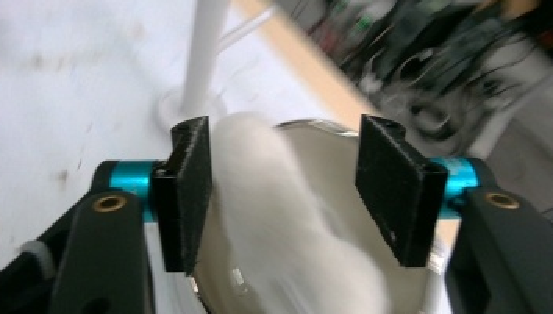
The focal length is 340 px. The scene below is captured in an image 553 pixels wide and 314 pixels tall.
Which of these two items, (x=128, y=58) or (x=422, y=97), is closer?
(x=128, y=58)

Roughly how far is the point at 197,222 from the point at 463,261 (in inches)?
2.54

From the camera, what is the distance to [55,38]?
0.997ft

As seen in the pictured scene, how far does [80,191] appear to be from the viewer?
0.23 meters

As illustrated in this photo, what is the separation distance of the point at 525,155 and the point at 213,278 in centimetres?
186.6

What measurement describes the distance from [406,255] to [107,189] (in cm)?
7.4

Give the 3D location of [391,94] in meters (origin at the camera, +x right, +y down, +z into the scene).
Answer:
(0.512, -0.279, 1.553)

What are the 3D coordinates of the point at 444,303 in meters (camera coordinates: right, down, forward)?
(0.133, 0.117, 0.274)

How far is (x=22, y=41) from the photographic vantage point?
291 mm

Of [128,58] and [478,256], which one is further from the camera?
[128,58]

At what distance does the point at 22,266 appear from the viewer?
0.06 meters

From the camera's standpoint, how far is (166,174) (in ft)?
0.25

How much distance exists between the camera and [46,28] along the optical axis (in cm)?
30.7

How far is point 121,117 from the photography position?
10.96 inches

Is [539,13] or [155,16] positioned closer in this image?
[155,16]

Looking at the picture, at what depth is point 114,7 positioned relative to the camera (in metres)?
0.35

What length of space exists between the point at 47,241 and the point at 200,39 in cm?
18.4
